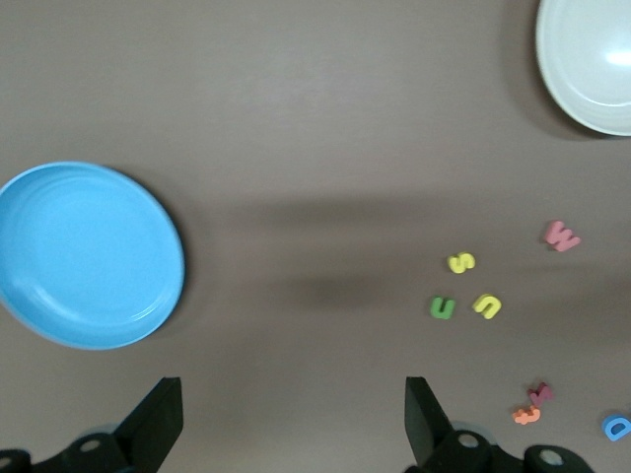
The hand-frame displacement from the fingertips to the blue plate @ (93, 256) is 228 mm left, 25 mm up and 239 mm forward.
